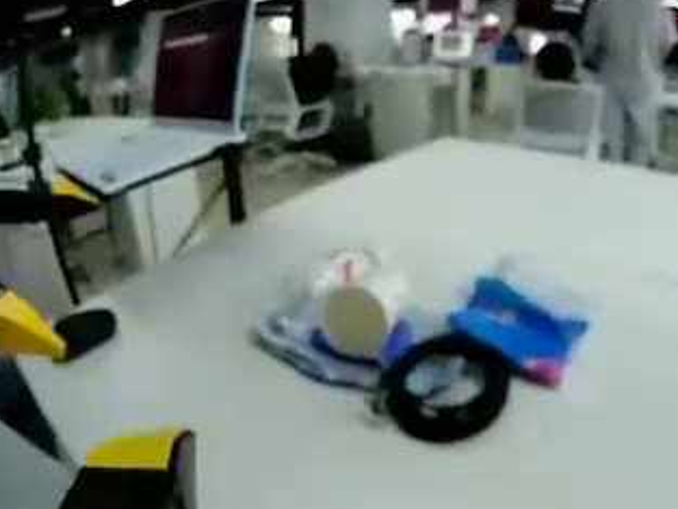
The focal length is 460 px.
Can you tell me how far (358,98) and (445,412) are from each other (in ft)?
12.54

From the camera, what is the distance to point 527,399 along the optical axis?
354 millimetres

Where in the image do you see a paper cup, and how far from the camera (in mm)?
(354, 308), 404 mm

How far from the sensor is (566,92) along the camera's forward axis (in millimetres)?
2001

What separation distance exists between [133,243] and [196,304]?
171.5 cm

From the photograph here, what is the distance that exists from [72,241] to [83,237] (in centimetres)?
8.2

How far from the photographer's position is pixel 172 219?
82.74 inches

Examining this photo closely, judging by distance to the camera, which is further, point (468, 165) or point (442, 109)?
point (442, 109)

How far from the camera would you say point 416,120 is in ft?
12.23

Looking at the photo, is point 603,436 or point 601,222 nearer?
point 603,436

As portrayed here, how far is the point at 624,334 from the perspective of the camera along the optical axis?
0.41m

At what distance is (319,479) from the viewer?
31.2 centimetres

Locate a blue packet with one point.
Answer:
(525, 315)

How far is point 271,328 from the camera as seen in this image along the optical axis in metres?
0.47

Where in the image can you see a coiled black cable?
(447, 384)

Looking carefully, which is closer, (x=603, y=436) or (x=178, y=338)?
(x=603, y=436)

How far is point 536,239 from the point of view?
2.080 feet

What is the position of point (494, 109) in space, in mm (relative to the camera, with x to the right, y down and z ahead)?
(1881, -1816, 5251)

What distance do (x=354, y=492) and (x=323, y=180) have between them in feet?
11.08

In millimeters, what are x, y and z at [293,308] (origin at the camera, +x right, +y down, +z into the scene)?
(-51, 59, 502)
